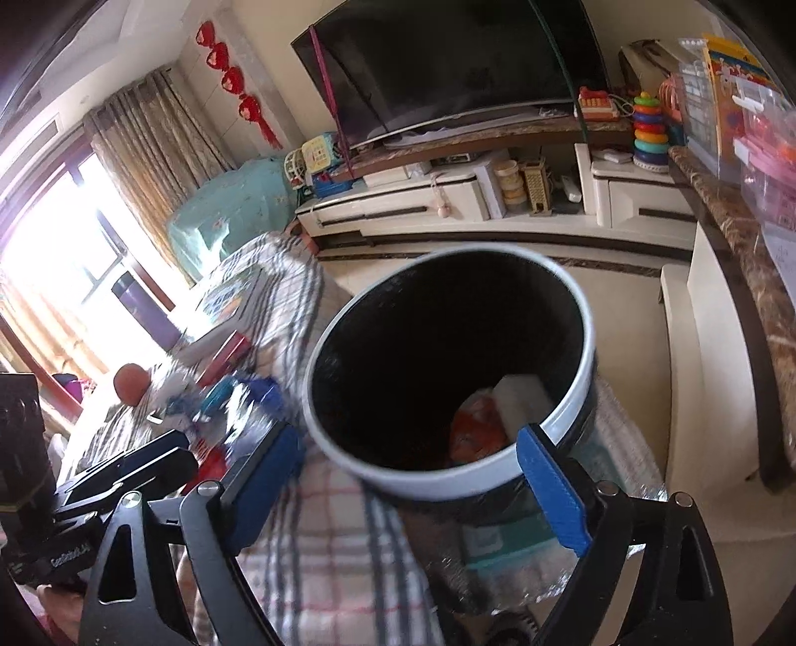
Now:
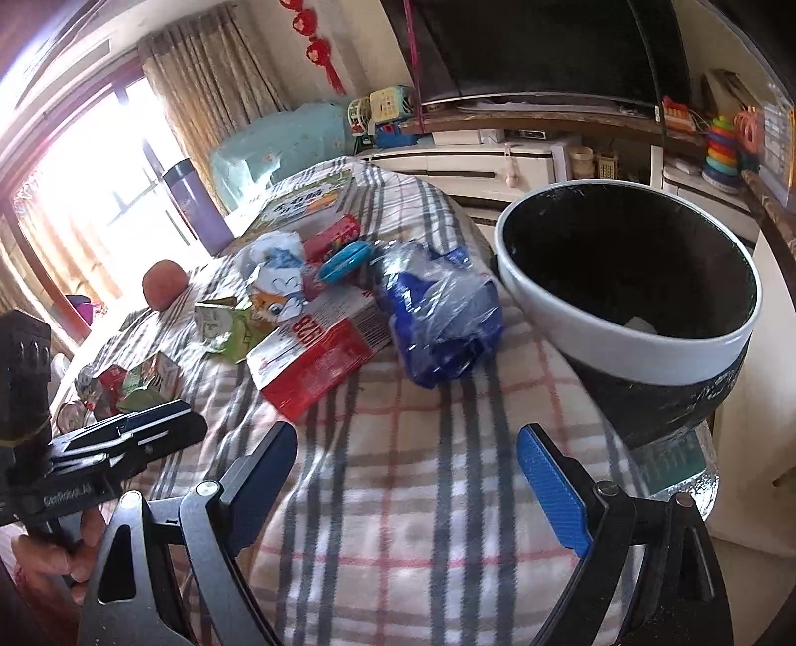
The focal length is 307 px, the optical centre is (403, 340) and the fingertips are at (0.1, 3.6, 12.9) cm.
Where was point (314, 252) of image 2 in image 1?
[216, 370]
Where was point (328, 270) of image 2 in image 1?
[204, 406]
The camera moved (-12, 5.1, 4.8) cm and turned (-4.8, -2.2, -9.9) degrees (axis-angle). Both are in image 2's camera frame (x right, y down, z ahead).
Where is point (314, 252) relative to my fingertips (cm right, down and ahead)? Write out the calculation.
Match in image 1: (216, 370)
Lens distortion: too large to triangulate
Depth by eye ≈ 26.5 cm
Right of the camera ≈ -8.2 cm
Down from the camera ≈ -8.1 cm
From the fingertips = (right, down, depth) - fingertips = (-8.2, -8.1, 26.5) - (0.1, 3.6, 12.9) = (-8.3, -11.7, 13.6) cm
Between the fingers? no
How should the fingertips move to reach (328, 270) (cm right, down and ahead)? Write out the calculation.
Match in image 1: (204, 406)
Lens distortion: too large to triangulate
Depth by eye ≈ 18.4 cm
Right of the camera ≈ -4.7 cm
Down from the camera ≈ -4.4 cm
From the fingertips = (right, down, depth) - fingertips = (-4.7, -4.4, 18.4) - (0.1, 3.6, 12.9) = (-4.8, -8.0, 5.5) cm
Between the fingers? no
